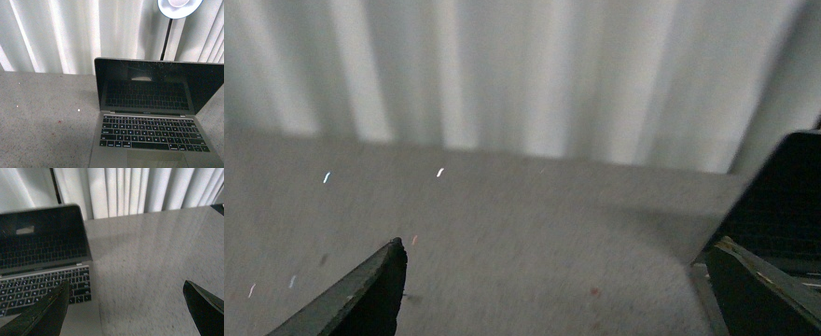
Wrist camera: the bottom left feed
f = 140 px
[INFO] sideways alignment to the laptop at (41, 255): left 184mm
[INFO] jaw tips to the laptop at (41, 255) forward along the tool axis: 220mm
